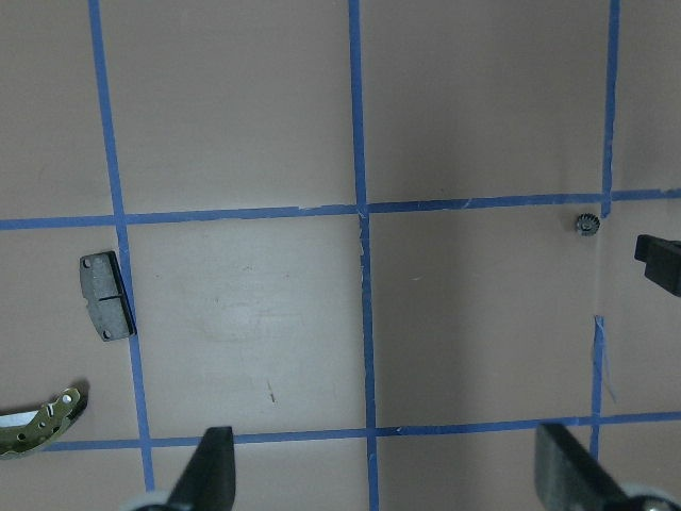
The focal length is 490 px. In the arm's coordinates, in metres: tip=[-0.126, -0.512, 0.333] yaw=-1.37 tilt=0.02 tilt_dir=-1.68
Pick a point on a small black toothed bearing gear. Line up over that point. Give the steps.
Small black toothed bearing gear: at (587, 224)
Going straight down, the gripper lands at: (351, 274)
Error right in the picture ~ 0.235 m
Error up in the picture ~ 0.045 m
Picture right, in the arm's axes = (cos(yaw), sin(yaw)) = (cos(-1.37), sin(-1.37)) = (0.199, -0.980)
Picture up, in the arm's axes = (-sin(yaw), cos(yaw)) = (0.980, 0.199)
Move = error right * picture right + error up * picture up = 0.235 * (0.199, -0.980) + 0.045 * (0.980, 0.199) = (0.091, -0.221) m
Target = tip + move = (-0.126, -0.512) + (0.091, -0.221) = (-0.035, -0.733) m
Length of the move = sqrt(0.091**2 + (-0.221)**2) = 0.239 m
Already lined up (within 0.02 m)? 0.239 >= 0.02, so no
